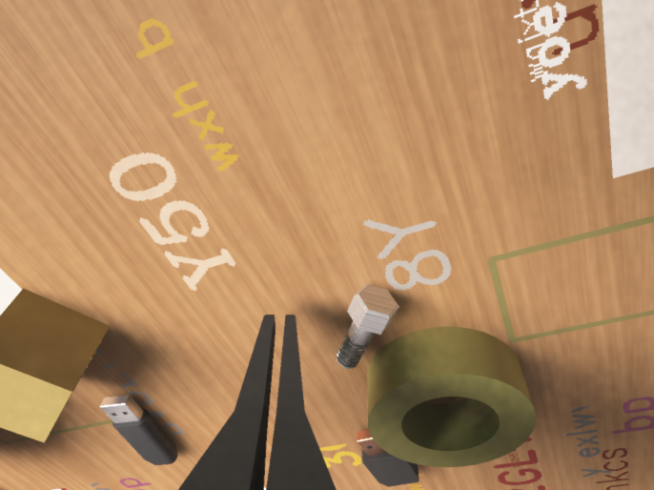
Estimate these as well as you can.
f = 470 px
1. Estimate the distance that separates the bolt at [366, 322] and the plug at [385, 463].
88 mm.
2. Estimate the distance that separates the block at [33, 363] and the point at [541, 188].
156 mm.
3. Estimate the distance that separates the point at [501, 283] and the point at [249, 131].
87 mm.
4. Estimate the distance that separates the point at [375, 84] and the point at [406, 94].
8 mm.
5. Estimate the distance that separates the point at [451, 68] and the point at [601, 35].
31 mm.
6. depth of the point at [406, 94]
111 mm.
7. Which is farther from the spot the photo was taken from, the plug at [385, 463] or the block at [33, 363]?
The plug.
